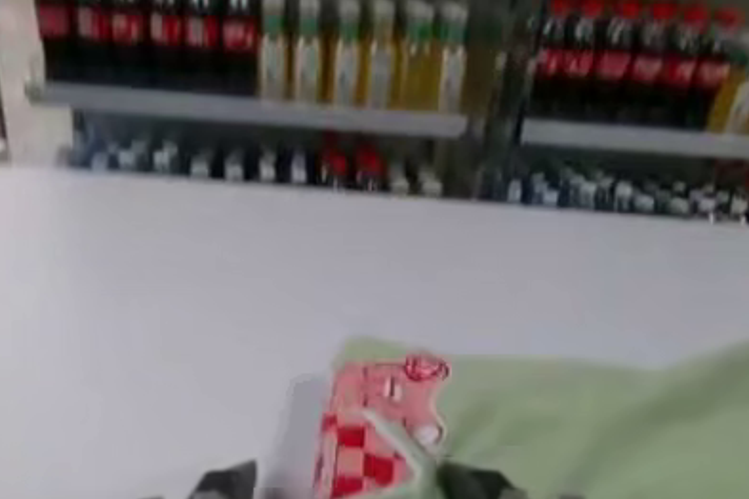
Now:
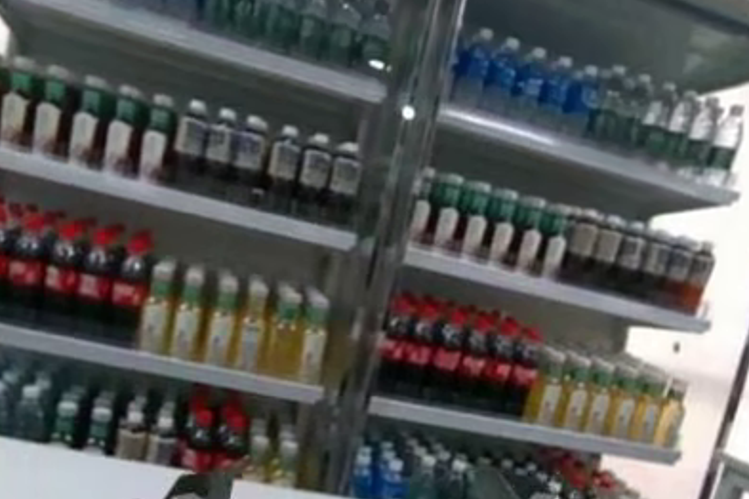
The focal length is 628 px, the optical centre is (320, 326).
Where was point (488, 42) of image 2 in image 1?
out of view
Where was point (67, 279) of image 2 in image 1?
[173, 27]
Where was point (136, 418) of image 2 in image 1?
[268, 174]
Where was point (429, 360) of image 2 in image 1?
[591, 70]
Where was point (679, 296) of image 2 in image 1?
out of view
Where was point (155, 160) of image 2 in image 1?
out of view
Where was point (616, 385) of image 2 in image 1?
out of view
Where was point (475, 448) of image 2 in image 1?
[640, 172]
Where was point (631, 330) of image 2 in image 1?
out of view
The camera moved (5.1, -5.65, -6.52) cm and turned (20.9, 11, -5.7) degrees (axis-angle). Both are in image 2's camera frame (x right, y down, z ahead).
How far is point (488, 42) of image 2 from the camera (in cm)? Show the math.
In image 1: out of view, so can't triangulate
Depth ≈ 149.2 cm
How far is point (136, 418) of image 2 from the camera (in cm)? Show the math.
In image 1: (268, 174)
Lens distortion: small
With the camera's turn undone = (268, 174) rotated by (-20.9, -11, 5.7) degrees = (149, 395)
Disparity in y = 395 - 418 = -23 px
Pixels from centre = 395 - 326 = 69 px
Depth = (focal length · move down - pixels from centre · move ahead) / disparity = (628 · (-5.65) - 69 · (-6.52)) / (-23) = (-3548.2 - (-449.88)) / (-23) = -3098.32 / (-23) = 134.7 cm
